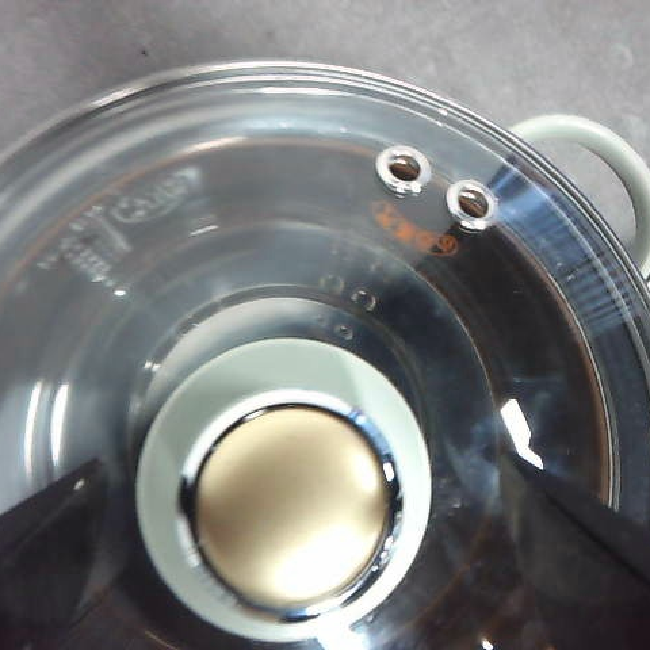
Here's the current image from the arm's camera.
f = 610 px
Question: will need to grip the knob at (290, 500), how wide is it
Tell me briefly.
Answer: The real width of the knob at (290, 500) is roughly 1.6 inches.

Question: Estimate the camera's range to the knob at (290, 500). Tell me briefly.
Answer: Along the camera's viewing axis, the knob at (290, 500) is 4.9 inches out.

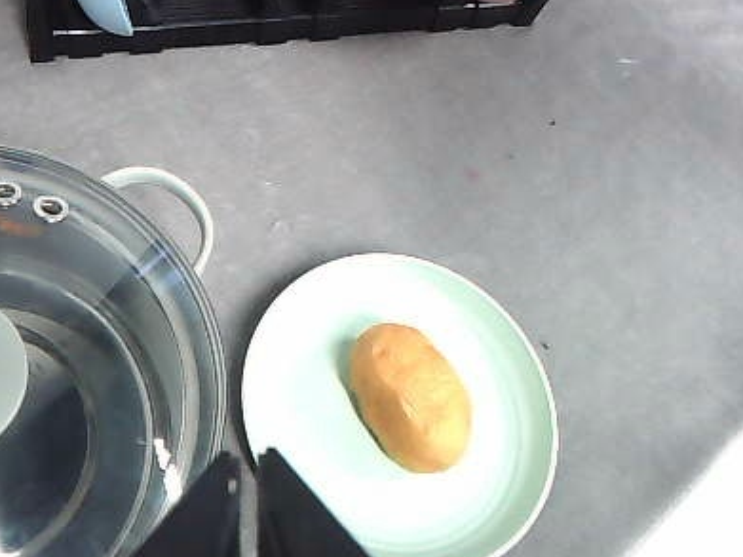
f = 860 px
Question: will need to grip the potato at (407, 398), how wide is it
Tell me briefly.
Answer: The real width of the potato at (407, 398) is roughly 2.6 inches.

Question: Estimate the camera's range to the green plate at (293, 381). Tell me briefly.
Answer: Along the camera's viewing axis, the green plate at (293, 381) is 21.7 inches out.

